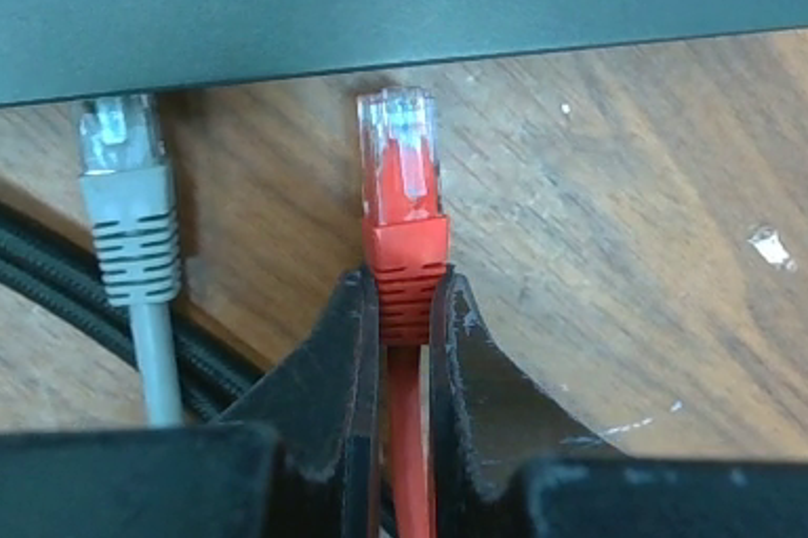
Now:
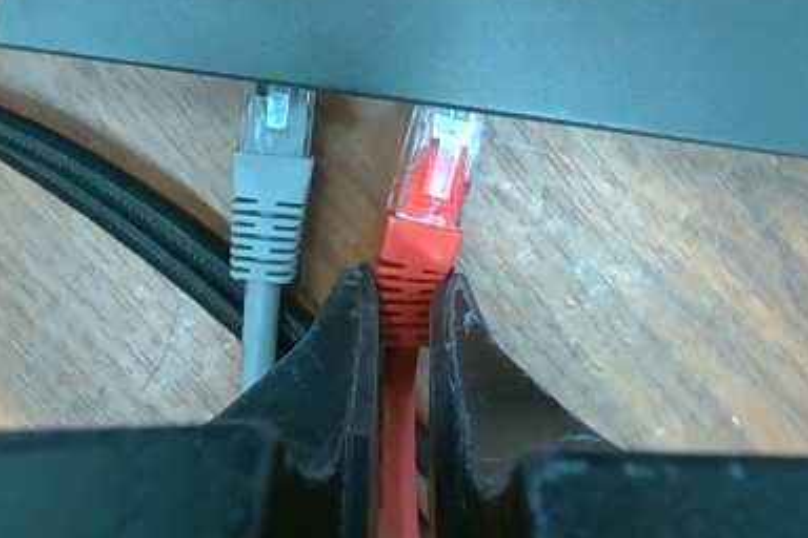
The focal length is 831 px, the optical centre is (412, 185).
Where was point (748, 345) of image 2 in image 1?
[565, 311]
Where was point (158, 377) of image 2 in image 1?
out of view
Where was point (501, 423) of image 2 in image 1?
on the gripper
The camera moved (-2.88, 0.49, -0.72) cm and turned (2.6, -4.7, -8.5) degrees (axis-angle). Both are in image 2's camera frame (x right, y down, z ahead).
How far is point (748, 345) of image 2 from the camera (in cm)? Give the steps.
In image 1: (565, 311)
Lens distortion: small
With the camera's turn undone = (565, 311) rotated by (-2.6, 4.7, 8.5) degrees = (614, 379)
Disparity in x = 614 - 748 = -134 px
Pixels from centre = 614 - 412 = 202 px
Depth = (focal length · move right - pixels from centre · move ahead) / disparity = (831 · (-2.88) - 202 · (-0.72)) / (-134) = (-2393.28 - (-145.44)) / (-134) = -2247.84 / (-134) = 16.8 cm
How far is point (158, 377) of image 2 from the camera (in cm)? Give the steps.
In image 1: out of view, so can't triangulate
Estimated depth ≈ 15.5 cm
